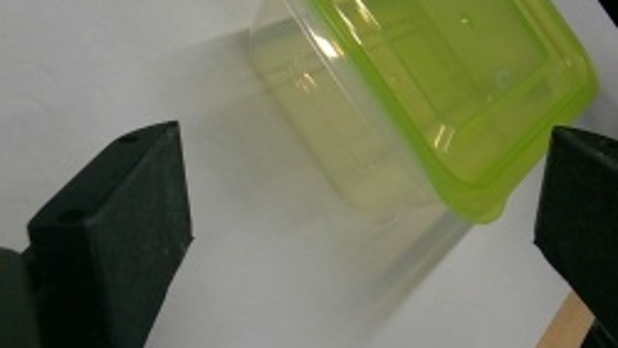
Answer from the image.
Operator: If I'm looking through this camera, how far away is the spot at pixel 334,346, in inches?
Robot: Roughly 6.5 in
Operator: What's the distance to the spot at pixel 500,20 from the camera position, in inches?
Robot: Roughly 8.4 in
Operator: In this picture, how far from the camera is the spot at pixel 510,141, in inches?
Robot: Roughly 6.9 in
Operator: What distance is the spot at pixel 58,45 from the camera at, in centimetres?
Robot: Roughly 15.7 cm
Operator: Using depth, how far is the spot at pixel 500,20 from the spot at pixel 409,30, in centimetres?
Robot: Roughly 6.2 cm
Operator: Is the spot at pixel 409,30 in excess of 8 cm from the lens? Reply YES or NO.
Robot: YES
